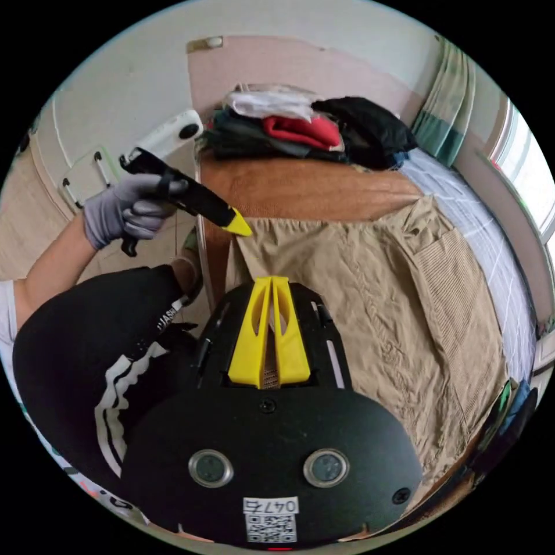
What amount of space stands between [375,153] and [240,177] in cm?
51.0

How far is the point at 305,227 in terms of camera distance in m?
0.310

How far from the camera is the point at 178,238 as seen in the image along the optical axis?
3.858ft

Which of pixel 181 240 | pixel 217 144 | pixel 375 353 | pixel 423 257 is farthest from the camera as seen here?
pixel 181 240

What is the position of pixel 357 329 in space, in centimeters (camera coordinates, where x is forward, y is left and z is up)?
(23.3, -12.6, -8.2)

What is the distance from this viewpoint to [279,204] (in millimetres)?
373

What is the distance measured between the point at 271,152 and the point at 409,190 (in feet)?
1.867

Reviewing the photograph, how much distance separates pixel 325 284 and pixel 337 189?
32.7cm

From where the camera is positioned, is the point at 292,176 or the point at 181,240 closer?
the point at 292,176

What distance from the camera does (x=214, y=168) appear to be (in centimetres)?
45.2

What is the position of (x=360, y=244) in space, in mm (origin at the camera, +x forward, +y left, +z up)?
(298, -165, 66)

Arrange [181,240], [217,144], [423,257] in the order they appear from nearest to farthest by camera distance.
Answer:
[423,257]
[217,144]
[181,240]

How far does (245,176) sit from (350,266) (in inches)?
15.09

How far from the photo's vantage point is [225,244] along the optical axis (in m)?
0.322

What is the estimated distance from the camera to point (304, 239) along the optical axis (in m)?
0.299

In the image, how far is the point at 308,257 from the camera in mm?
279

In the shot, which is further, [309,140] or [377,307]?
[309,140]

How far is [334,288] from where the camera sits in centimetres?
25.9

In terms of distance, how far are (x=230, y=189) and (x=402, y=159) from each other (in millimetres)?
718

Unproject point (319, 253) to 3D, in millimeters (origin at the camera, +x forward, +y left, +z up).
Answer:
(281, -74, 43)

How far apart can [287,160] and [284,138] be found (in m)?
0.091

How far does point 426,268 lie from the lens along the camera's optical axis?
30.1cm

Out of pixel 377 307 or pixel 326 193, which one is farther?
pixel 326 193
